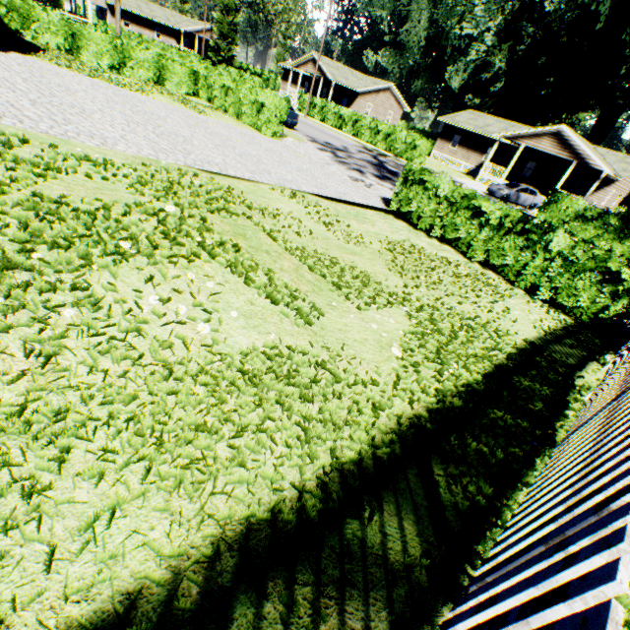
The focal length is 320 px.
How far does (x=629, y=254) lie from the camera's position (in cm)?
1944

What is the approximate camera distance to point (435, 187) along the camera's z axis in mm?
10891

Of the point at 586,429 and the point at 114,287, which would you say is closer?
the point at 114,287

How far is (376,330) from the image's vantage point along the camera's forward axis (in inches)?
167

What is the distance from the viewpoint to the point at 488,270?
10141mm

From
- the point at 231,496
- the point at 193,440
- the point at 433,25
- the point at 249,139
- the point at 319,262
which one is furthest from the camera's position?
the point at 433,25

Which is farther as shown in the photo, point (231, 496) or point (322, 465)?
point (322, 465)

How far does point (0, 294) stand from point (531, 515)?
3.84 m

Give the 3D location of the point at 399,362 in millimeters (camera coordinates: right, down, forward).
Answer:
(978, 555, 3662)

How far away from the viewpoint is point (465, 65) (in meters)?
68.4

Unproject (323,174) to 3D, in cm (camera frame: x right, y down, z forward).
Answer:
(37, -613, 1376)

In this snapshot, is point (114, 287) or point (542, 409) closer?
point (114, 287)

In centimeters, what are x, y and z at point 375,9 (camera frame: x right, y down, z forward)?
(1468, -7411, 7638)

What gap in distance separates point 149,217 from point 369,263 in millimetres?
4225

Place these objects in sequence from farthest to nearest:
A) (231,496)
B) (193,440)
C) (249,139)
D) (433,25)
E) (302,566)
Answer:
(433,25) > (249,139) > (193,440) > (231,496) > (302,566)

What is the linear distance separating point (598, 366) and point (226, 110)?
2344cm

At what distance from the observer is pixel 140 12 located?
174ft

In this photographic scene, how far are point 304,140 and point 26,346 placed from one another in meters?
22.5

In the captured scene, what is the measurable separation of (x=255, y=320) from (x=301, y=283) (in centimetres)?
143

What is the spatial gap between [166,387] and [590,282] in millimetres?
10077

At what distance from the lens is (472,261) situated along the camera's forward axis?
1039 centimetres

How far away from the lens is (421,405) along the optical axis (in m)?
3.27

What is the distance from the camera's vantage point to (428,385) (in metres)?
3.52
